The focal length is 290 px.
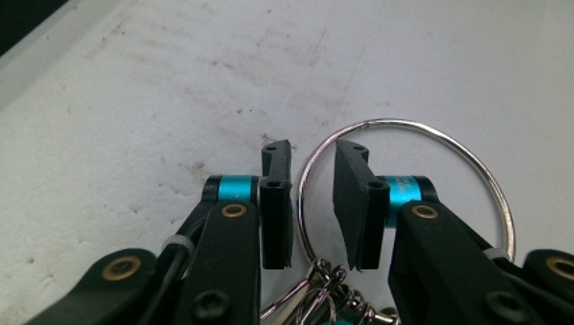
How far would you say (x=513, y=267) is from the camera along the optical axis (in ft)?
0.20

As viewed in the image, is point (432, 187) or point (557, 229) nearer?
point (432, 187)

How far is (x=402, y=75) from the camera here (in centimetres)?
15.2

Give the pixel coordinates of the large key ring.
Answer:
(498, 203)

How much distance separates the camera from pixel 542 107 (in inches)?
5.91

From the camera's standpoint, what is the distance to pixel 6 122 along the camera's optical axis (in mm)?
123

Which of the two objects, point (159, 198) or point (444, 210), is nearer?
point (444, 210)

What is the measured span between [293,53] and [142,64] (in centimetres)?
7.4

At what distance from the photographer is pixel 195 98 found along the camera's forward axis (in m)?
0.14

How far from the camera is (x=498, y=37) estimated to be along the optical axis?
0.17 meters

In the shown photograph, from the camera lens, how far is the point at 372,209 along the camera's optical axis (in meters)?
0.07

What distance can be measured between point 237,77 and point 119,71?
0.183 ft

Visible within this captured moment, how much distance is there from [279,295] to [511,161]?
0.395 feet

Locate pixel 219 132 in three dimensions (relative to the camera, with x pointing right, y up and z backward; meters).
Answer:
(-0.029, 0.013, -0.129)

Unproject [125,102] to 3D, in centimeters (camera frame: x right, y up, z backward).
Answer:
(-7.3, 2.7, -13.2)

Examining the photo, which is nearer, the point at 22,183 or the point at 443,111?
the point at 22,183

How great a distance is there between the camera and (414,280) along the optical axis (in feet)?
0.21

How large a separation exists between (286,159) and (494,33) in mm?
167
